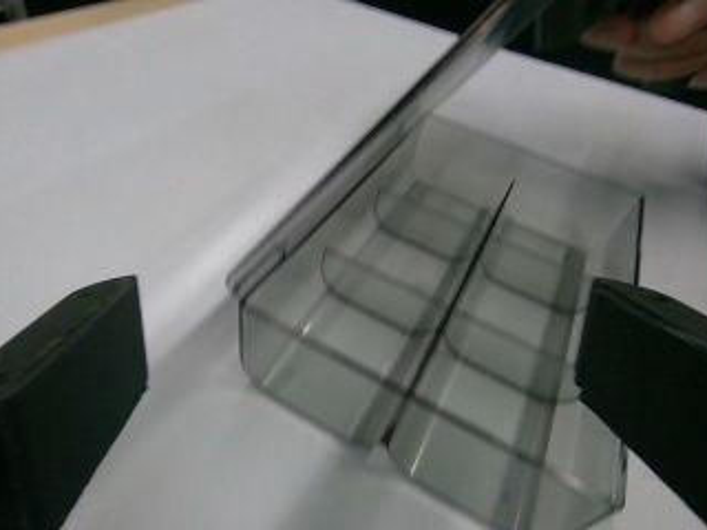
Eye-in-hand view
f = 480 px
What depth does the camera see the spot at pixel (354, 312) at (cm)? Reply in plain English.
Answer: The z-distance from the camera to the spot at pixel (354, 312) is 22.4cm.
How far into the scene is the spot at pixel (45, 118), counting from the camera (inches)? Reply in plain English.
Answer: From the lens, the spot at pixel (45, 118) is about 11.6in away.
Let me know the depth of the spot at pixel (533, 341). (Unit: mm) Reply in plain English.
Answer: The spot at pixel (533, 341) sits 232mm from the camera.
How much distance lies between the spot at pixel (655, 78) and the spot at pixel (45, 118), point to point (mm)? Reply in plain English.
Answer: The spot at pixel (45, 118) lies at a distance from the spot at pixel (655, 78) of about 365mm.
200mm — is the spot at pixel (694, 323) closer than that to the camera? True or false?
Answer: true
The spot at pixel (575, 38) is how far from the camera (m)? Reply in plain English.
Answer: Relative to the camera, the spot at pixel (575, 38) sits at a depth of 0.204m.
